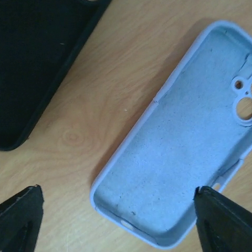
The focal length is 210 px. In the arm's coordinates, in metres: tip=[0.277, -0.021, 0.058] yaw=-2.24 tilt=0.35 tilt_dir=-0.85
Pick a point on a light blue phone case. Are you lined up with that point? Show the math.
Light blue phone case: at (193, 136)
Where the gripper would land: (114, 167)
Error right in the picture: about 0.056 m
Error up in the picture: about 0.019 m
Picture right, in the arm's axes = (cos(yaw), sin(yaw)) = (cos(-2.24), sin(-2.24)) = (-0.620, -0.784)
Picture up, in the arm's axes = (-sin(yaw), cos(yaw)) = (0.784, -0.620)
Move = error right * picture right + error up * picture up = 0.056 * (-0.620, -0.784) + 0.019 * (0.784, -0.620) = (-0.020, -0.056) m
Target = tip + move = (0.277, -0.021) + (-0.020, -0.056) = (0.257, -0.077) m
Distance to move = sqrt((-0.020)^2 + (-0.056)^2) = 0.059 m
Lined up (within 0.02 m)? 0.059 >= 0.02, so no
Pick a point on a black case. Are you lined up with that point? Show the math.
Black case: at (9, 62)
Where the gripper would land: (114, 167)
Error right in the picture: about -0.065 m
Error up in the picture: about 0.068 m
Picture right, in the arm's axes = (cos(yaw), sin(yaw)) = (cos(-2.24), sin(-2.24)) = (-0.620, -0.784)
Picture up, in the arm's axes = (-sin(yaw), cos(yaw)) = (0.784, -0.620)
Move = error right * picture right + error up * picture up = -0.065 * (-0.620, -0.784) + 0.068 * (0.784, -0.620) = (0.094, 0.009) m
Target = tip + move = (0.277, -0.021) + (0.094, 0.009) = (0.371, -0.012) m
Distance to move = sqrt(0.094^2 + 0.009^2) = 0.094 m
Lined up (within 0.02 m)? 0.094 >= 0.02, so no
